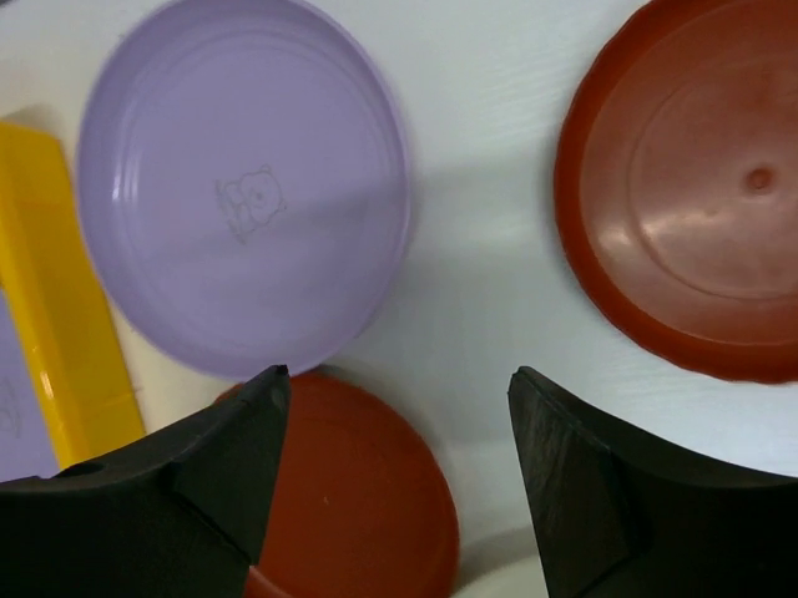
**What's the approach-axis offset to the lilac plate at (x=243, y=187) from the fingertips, in cm? Reply in plain English.**
That'd be 15.0 centimetres.

**Along the direction of approach, how far does the dark red plate at (x=698, y=201) lie ahead of the tips, in cm? Reply in plain English.**
Approximately 9.4 centimetres.

**Relative to my gripper, is the dark red plate at (x=698, y=201) on the left or the right? Reply in plain English.**
That's right.

**Is the lilac plate at (x=243, y=187) left or right of the robot hand? Reply in plain English.**
Left, that's it.

